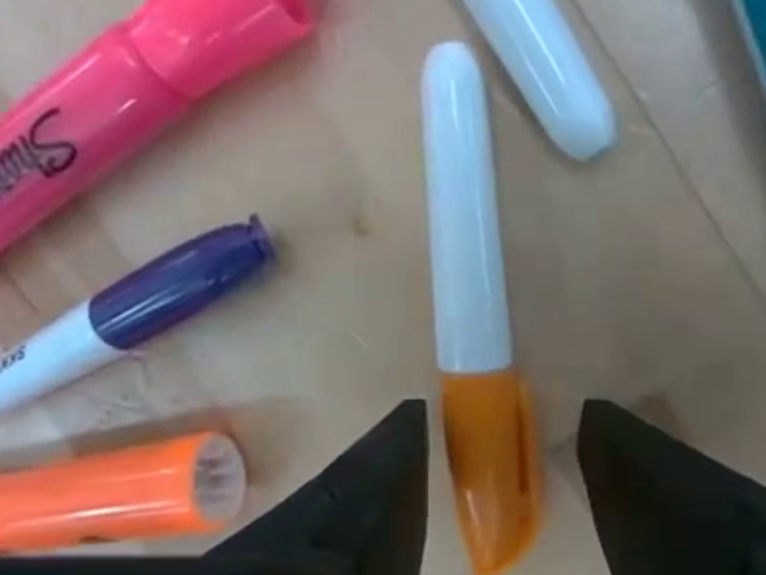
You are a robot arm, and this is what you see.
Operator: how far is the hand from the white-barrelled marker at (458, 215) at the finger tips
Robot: The white-barrelled marker at (458, 215) is 38 millimetres away.
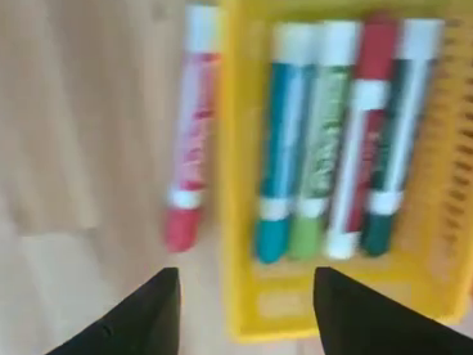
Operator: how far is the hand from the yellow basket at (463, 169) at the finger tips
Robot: The yellow basket at (463, 169) is 131 millimetres away.
